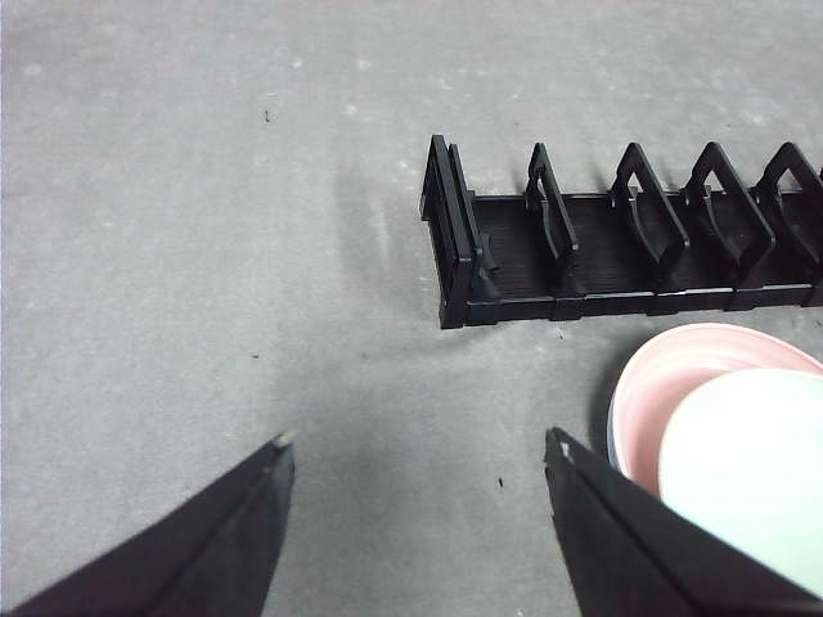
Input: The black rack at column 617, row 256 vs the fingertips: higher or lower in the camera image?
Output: higher
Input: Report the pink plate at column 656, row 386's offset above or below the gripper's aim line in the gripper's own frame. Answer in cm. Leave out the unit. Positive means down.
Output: 12.4
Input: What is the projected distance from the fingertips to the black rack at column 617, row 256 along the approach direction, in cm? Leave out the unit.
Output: 34.5
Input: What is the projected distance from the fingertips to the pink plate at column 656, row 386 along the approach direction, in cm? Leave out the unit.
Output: 26.2
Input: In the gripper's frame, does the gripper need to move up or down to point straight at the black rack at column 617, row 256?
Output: down
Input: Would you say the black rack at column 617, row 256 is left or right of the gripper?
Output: right
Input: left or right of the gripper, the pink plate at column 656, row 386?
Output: right
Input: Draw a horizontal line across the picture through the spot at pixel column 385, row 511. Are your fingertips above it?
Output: yes
